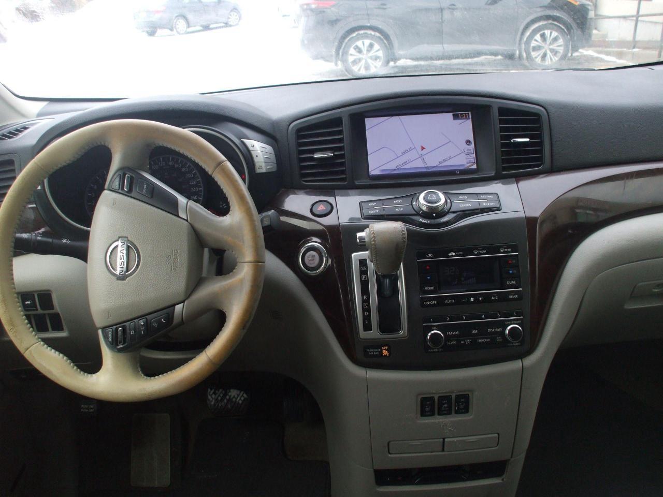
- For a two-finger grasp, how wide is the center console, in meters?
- around 0.29 m
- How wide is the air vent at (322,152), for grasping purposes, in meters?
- around 0.08 m
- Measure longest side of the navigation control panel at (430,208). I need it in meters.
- around 0.23 m
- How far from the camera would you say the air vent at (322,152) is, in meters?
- around 1.30 m
